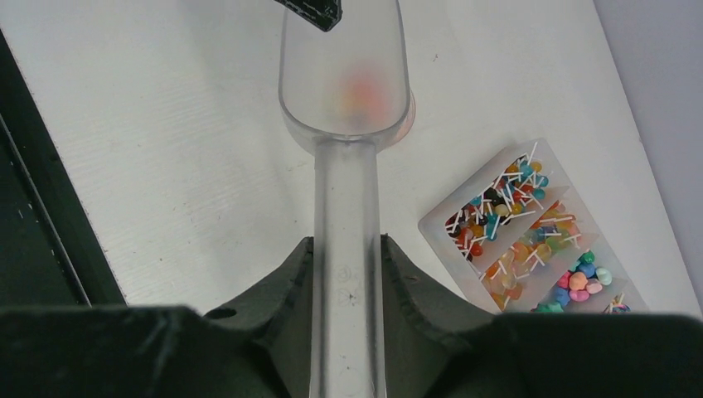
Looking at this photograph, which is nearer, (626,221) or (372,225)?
(372,225)

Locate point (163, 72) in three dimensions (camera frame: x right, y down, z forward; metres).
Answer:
(-0.183, -0.126, 0.344)

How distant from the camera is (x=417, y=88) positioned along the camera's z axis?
0.427 meters

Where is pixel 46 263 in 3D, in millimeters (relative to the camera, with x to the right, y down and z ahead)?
(-267, 53, 309)

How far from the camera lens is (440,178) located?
429mm

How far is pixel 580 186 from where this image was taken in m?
0.495

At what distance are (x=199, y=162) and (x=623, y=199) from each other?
572 mm

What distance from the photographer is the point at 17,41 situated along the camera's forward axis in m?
0.311

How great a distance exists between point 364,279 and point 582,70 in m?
0.550

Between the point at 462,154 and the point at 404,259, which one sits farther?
the point at 462,154

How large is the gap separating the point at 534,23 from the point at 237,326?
57.1cm

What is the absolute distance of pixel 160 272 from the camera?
1.093 feet

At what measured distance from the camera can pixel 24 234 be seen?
0.306 metres

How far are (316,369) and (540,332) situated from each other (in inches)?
3.92

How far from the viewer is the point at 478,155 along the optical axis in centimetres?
44.7

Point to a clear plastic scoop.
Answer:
[343,75]

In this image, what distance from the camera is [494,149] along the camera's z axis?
45.4 centimetres

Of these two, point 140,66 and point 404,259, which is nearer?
point 404,259
